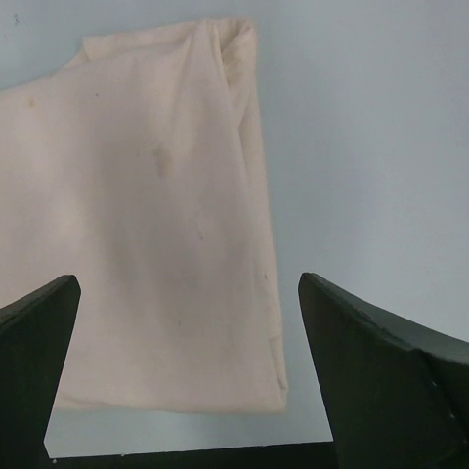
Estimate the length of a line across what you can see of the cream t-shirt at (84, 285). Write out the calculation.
True span ≈ 22.9 cm
Endpoints: (64, 66), (96, 406)
Apparent span = √((96 − 64)² + (406 − 66)²) = 342 px
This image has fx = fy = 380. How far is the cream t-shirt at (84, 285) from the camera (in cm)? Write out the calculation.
Distance from the camera = focal length × true span ÷ apparent span = 380 × 22.9 ÷ 342 = 25.4 cm
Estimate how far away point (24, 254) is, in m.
0.27
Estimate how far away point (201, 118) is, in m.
0.21
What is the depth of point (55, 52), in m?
0.25
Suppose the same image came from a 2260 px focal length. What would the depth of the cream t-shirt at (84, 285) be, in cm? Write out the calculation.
Distance from the camera = focal length × true span ÷ apparent span = 2260 × 22.9 ÷ 342 = 151.3 cm
